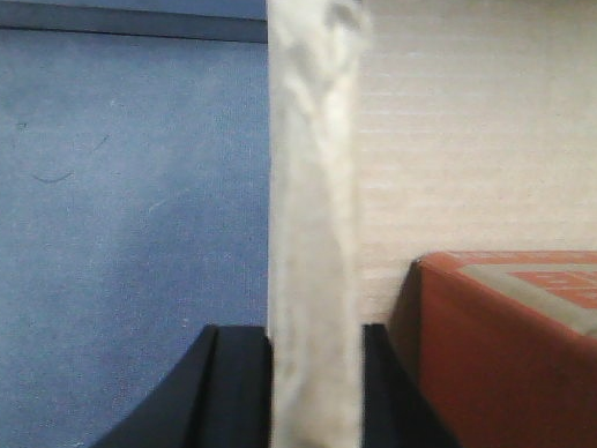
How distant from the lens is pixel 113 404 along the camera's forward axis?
477mm

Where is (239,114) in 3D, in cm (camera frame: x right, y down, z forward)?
(-7.3, -13.5, 70.0)

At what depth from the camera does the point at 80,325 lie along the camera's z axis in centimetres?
51.5

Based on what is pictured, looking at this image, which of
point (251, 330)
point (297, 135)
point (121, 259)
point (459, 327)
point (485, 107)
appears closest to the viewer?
point (297, 135)

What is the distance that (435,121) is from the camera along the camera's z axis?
23.8 centimetres

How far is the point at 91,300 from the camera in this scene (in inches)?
20.92

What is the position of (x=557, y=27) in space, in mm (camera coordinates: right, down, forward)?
(112, -86, 251)

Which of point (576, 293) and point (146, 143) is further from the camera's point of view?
point (146, 143)

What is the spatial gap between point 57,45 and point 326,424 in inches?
30.83

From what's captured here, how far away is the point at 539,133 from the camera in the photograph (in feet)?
0.832

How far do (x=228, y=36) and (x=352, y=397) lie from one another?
74.3cm

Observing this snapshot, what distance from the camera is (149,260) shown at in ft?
1.845

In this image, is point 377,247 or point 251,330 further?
point 377,247

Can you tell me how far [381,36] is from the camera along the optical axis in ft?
0.736

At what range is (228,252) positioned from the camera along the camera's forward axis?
575 millimetres

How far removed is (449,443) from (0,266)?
55.5 cm

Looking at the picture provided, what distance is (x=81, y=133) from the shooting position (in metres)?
0.657

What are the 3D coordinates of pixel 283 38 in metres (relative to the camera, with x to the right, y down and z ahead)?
(-0.002, -0.024, 0.072)

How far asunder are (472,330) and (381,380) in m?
0.094

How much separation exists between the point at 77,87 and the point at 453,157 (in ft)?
1.928

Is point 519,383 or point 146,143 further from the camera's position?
point 146,143

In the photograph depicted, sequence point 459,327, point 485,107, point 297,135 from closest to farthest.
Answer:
point 297,135, point 459,327, point 485,107

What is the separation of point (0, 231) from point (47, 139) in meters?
0.133
